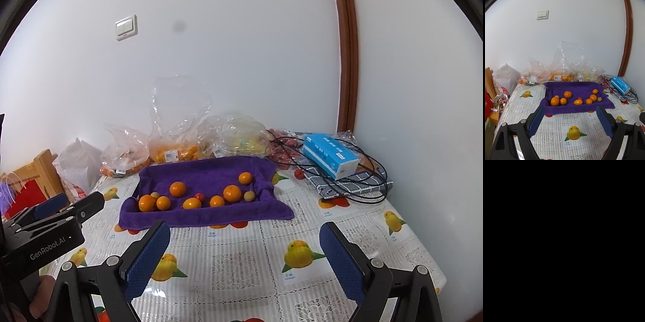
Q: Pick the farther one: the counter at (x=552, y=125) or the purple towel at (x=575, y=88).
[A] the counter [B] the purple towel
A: B
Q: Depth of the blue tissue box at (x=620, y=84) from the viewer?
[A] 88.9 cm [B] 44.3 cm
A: B
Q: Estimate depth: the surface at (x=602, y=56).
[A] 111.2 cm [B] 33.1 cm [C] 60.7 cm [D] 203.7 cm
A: C
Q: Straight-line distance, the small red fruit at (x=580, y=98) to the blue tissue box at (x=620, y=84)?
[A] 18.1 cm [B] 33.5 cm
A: B
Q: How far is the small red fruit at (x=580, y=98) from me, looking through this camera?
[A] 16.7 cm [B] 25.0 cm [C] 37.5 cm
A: C
